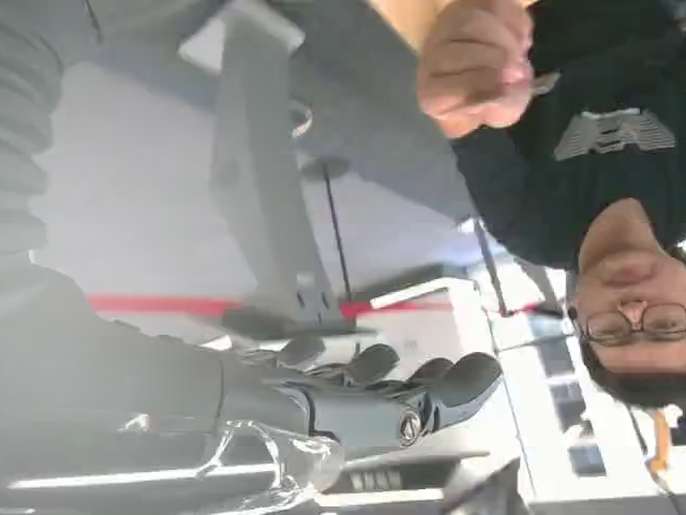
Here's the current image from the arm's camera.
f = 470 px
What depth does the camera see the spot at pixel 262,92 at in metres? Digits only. 1.47
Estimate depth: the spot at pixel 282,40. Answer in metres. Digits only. 1.59
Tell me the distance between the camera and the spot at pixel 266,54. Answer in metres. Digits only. 1.54
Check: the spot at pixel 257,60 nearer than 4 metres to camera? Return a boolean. true
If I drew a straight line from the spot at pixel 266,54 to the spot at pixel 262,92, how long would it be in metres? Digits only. 0.17
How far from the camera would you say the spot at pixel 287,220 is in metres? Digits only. 1.35
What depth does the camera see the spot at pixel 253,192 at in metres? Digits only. 1.33
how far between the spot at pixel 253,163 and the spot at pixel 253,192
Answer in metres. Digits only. 0.09
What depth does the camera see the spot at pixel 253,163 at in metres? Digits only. 1.34
